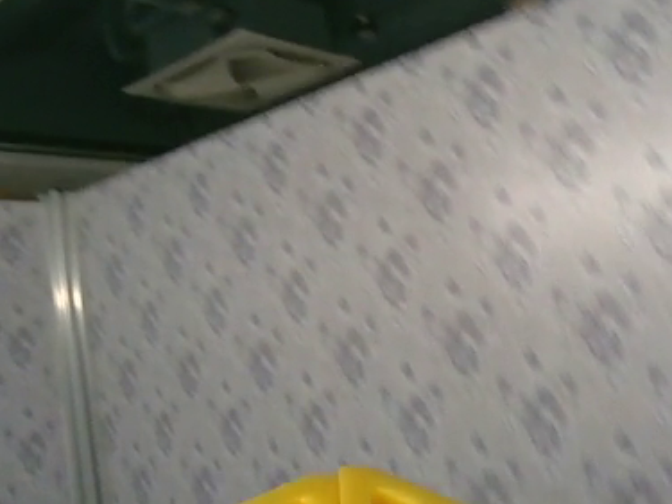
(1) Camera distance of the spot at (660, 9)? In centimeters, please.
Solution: 48.3 cm.
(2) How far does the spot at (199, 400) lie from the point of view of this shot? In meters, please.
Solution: Looks like 0.782 m.
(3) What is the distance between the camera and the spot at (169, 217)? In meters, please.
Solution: It's roughly 0.806 m from the lens.
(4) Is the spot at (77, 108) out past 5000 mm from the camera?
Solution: No.
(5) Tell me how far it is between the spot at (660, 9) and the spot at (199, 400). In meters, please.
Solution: Somewhere around 0.586 m.
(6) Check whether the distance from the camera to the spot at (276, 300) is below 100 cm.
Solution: Yes.
